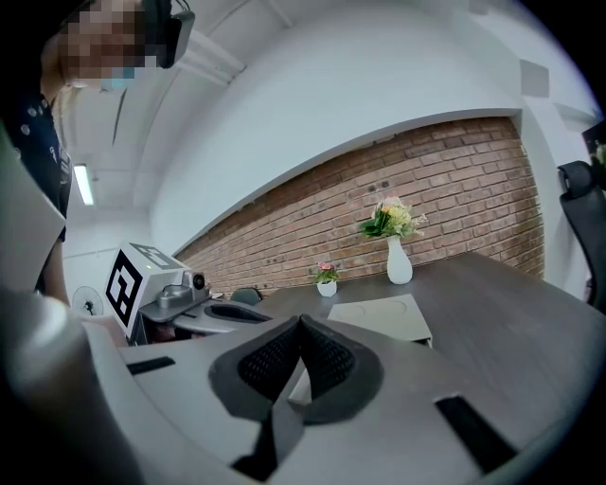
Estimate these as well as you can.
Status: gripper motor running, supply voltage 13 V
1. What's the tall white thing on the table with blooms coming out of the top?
A vase of flowers
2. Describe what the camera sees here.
A fisheye view past a gripper's dark jaws shows a dark tabletop with flowers in white vases and a flat pale object, a brick wall behind, and a masked person at the upper left beside a cube with a black-and-white marker.
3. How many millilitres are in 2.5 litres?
2500 mL
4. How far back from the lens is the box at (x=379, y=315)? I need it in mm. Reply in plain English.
310 millimetres or so.
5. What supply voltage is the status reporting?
13 V
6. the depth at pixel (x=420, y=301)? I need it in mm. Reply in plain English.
Maybe 352 millimetres.
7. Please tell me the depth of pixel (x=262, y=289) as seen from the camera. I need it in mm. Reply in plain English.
It's about 1087 millimetres away.
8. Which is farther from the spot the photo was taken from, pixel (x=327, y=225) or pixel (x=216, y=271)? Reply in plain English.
It would be pixel (x=216, y=271).
